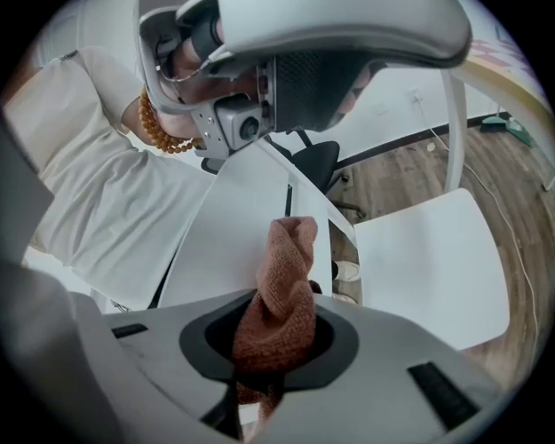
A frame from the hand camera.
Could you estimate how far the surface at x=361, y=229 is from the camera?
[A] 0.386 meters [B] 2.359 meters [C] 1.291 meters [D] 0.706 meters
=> A
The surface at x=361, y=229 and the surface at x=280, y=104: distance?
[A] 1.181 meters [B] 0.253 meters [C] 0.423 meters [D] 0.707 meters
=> C
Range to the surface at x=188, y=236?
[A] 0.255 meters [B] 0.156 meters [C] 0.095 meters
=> C
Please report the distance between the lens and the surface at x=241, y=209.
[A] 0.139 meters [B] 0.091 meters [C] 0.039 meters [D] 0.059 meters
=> A
